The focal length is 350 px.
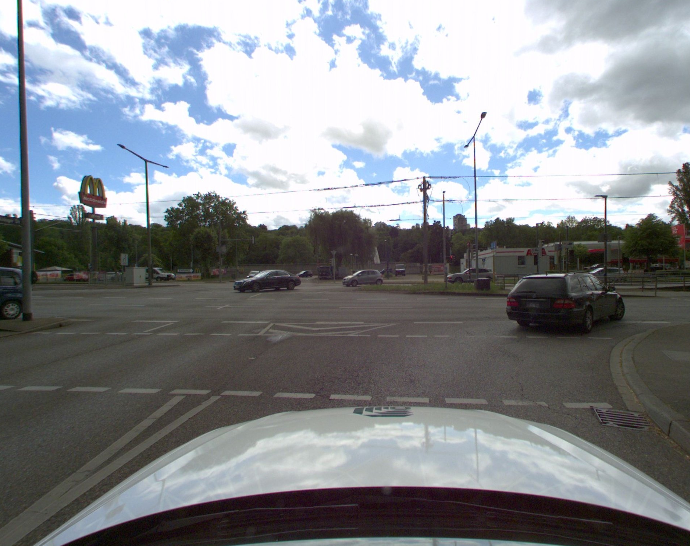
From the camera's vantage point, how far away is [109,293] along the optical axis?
25.2 m

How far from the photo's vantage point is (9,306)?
12.7 meters

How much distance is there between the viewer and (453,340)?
7827 mm

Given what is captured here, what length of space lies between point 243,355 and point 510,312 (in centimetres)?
641

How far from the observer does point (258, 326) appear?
1041 cm

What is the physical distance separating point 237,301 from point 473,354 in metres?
14.1

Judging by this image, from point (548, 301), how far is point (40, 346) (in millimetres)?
11416

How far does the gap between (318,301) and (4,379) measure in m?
12.1

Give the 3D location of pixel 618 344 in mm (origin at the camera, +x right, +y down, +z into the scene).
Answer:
(5705, 1470, 6811)

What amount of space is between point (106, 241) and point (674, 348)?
59993mm

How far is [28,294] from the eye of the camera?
13.3m

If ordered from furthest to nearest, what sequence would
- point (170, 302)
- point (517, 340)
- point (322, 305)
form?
point (170, 302)
point (322, 305)
point (517, 340)

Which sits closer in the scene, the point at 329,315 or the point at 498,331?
the point at 498,331

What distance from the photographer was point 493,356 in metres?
6.15

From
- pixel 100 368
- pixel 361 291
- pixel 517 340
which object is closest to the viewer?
pixel 100 368

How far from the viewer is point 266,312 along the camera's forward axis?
13938 mm

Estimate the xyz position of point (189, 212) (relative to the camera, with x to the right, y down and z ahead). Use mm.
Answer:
(-27848, -10961, 67166)

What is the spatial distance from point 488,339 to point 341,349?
3.33 meters

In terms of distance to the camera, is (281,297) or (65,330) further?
(281,297)

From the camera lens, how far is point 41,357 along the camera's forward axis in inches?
282

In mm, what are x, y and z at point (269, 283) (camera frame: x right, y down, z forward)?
(-5182, 704, 25772)

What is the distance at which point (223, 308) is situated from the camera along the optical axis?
15270 mm

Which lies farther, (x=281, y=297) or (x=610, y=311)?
(x=281, y=297)
